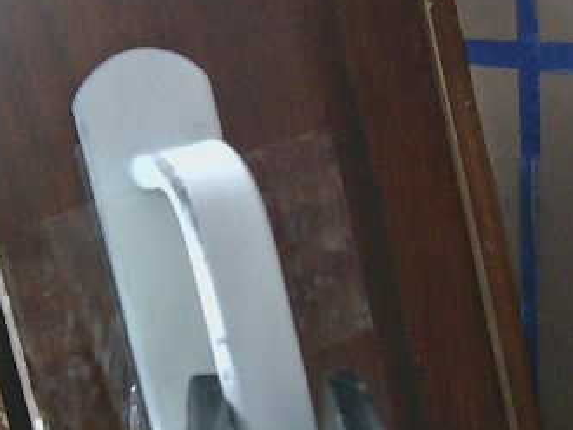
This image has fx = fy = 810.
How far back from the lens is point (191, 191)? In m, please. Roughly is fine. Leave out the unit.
0.14
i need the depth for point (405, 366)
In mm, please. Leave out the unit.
303
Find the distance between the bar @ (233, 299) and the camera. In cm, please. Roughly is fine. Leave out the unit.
14
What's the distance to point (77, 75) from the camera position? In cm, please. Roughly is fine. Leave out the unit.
17
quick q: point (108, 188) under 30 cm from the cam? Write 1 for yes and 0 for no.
1
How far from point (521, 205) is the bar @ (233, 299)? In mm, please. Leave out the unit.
195
